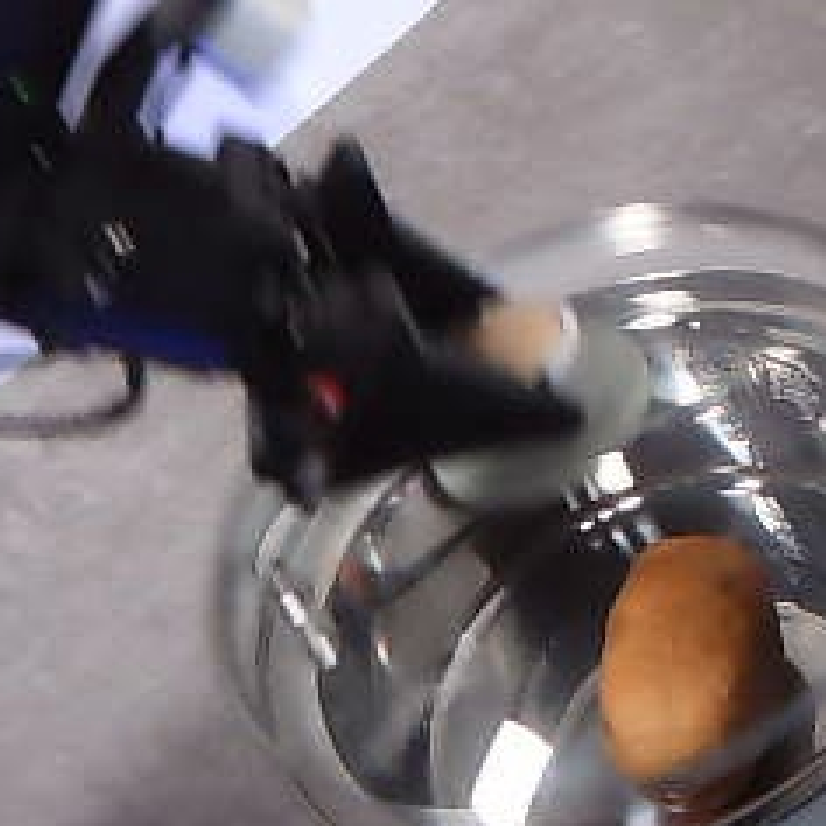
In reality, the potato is 0.062 metres wide.
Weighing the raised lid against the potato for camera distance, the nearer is the potato.
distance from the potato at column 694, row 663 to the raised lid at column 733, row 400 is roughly 0.113 metres
